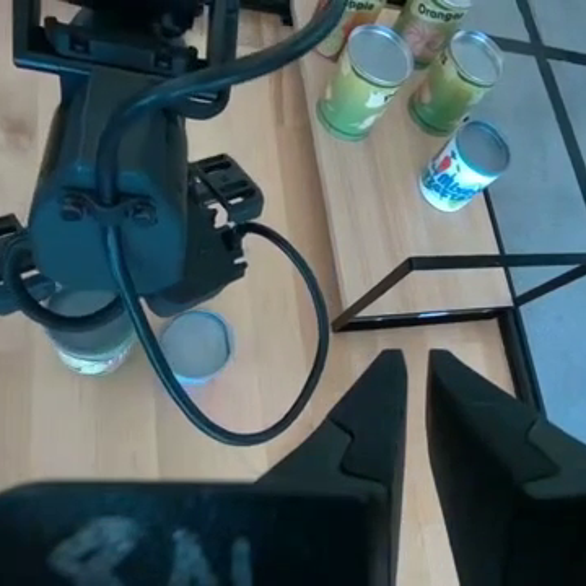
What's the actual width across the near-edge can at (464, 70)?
Side to side, the width of the near-edge can at (464, 70) is about 6.3 centimetres.

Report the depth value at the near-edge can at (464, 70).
Looking through the camera, the near-edge can at (464, 70) is about 54.2 centimetres away.

